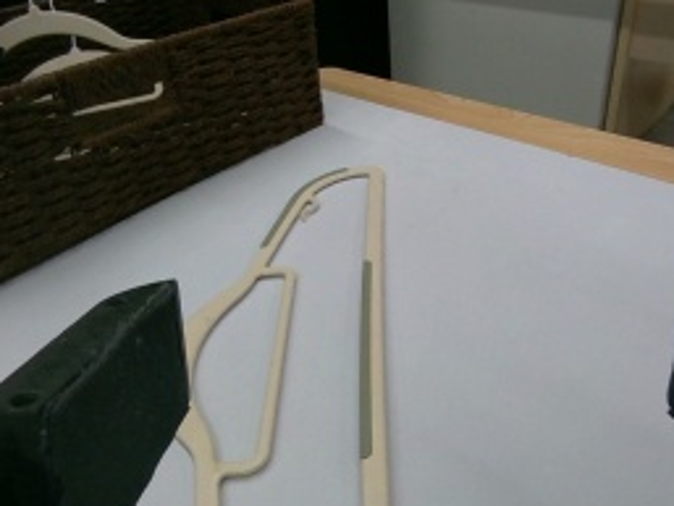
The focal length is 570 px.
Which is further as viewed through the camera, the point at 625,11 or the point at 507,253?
the point at 625,11

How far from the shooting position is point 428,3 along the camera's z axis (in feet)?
5.426

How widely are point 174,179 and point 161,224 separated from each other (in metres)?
0.045

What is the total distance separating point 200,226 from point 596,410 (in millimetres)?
308

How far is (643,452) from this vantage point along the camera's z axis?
0.798ft

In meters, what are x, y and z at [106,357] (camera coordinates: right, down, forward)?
(-0.029, 0.014, 0.075)

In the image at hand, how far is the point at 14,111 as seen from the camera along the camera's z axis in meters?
0.385

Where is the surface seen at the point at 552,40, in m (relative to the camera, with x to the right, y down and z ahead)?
(0.558, -0.550, 1.451)

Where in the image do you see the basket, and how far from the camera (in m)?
(85, 153), 0.424 m

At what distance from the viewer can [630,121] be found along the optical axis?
1.544 m

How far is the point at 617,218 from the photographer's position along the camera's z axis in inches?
15.05

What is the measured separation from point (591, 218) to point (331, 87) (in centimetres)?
37.7

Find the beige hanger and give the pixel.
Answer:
(371, 350)

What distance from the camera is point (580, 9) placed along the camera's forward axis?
136.1 cm

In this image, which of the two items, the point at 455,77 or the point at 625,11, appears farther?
the point at 455,77

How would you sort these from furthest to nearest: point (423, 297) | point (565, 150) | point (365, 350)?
point (565, 150)
point (423, 297)
point (365, 350)

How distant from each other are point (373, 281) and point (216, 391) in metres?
0.117

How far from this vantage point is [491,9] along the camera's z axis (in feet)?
5.006

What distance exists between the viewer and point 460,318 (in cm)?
32.8
